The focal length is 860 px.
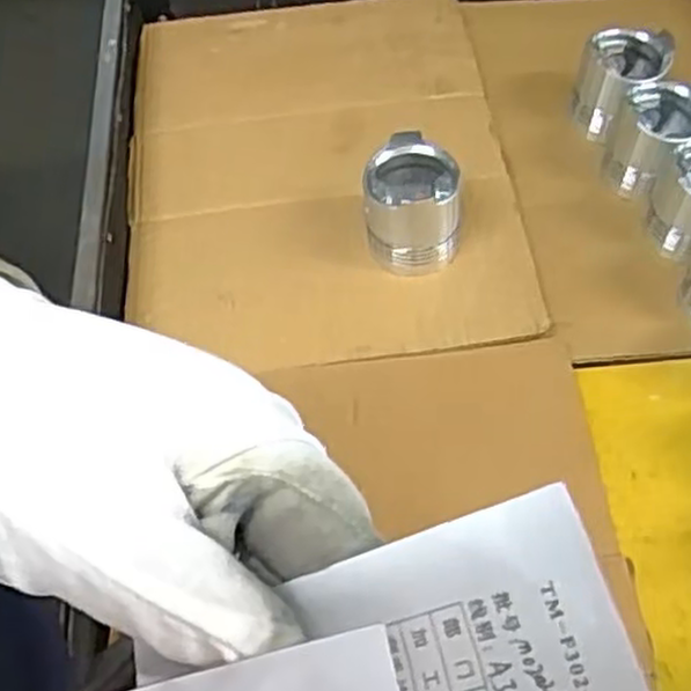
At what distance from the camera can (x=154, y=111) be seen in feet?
3.170

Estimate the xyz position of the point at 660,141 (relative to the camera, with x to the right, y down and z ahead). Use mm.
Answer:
(298, -192, 812)

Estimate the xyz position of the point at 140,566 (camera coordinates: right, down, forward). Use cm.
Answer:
(-3.8, 4.1, 15.9)

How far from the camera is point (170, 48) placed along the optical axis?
1.024 metres

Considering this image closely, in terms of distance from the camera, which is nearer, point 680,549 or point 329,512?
point 329,512

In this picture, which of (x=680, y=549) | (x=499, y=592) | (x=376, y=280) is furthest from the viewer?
(x=376, y=280)

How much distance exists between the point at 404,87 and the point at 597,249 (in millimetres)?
284

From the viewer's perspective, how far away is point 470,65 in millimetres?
952

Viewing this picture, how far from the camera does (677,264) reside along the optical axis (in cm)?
80.3

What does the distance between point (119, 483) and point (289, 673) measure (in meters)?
0.049

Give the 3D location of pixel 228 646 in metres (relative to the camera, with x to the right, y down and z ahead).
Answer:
(-0.022, 0.057, 0.162)

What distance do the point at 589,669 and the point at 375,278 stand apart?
675 millimetres

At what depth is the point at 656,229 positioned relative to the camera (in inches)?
32.03

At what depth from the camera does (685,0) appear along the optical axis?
1047 millimetres

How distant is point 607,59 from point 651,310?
0.289 metres

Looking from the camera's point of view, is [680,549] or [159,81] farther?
[159,81]

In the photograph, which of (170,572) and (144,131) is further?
(144,131)

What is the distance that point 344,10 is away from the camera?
1.029 m

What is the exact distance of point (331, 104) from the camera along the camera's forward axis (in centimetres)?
93.6

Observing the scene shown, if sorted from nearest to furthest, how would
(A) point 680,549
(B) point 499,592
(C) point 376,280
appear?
1. (B) point 499,592
2. (A) point 680,549
3. (C) point 376,280

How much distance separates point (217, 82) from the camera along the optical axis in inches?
38.47

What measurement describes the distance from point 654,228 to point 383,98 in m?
0.318
